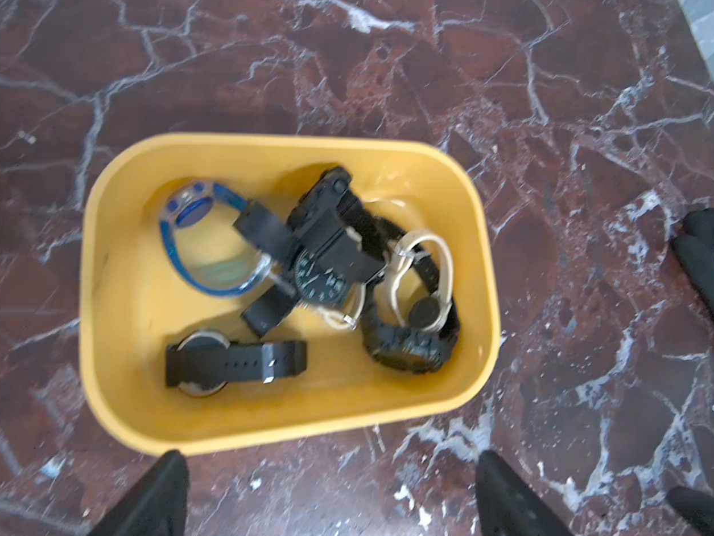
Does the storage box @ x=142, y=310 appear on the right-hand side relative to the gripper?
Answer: No
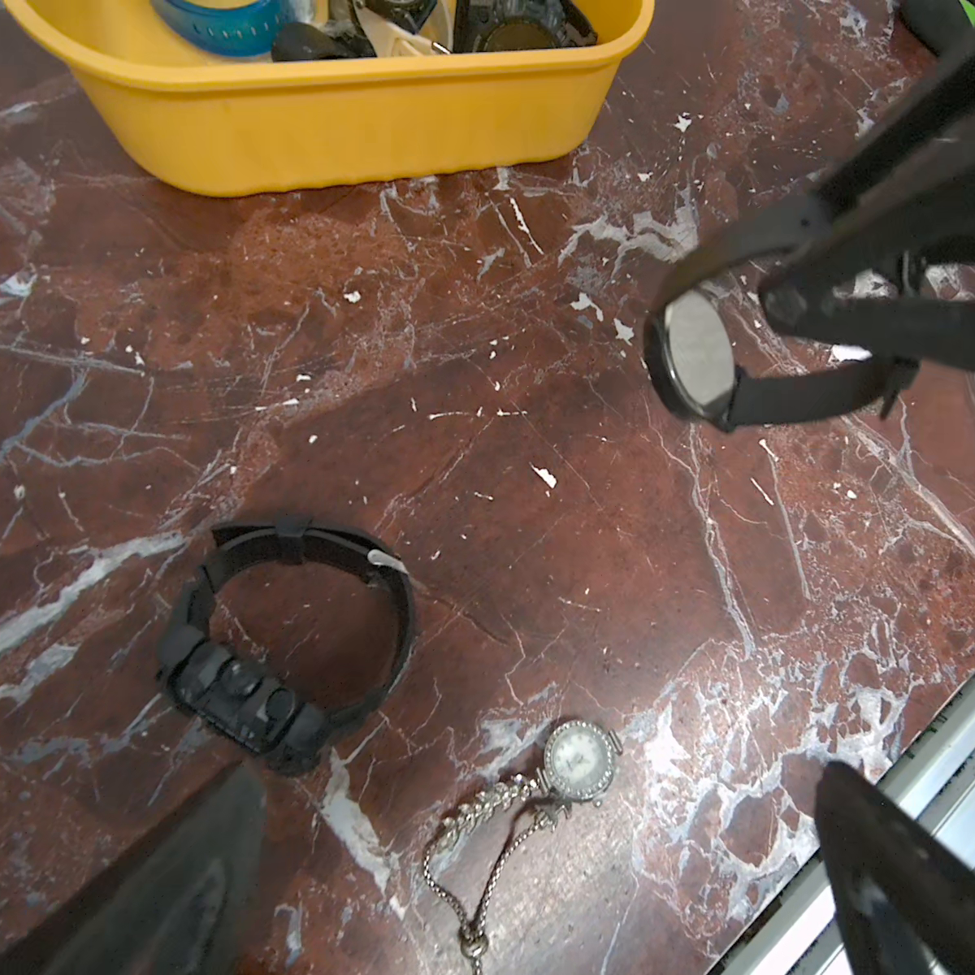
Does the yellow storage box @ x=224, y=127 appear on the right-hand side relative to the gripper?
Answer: No
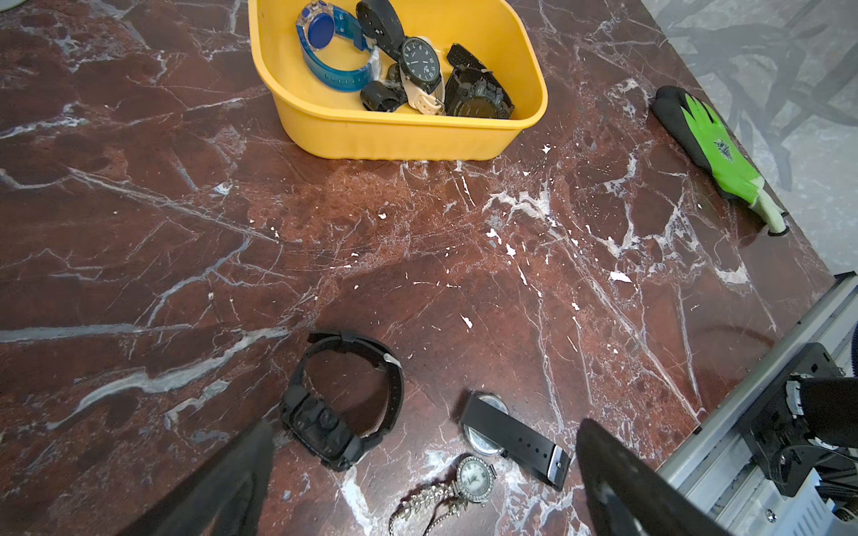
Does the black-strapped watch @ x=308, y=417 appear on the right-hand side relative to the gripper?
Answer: No
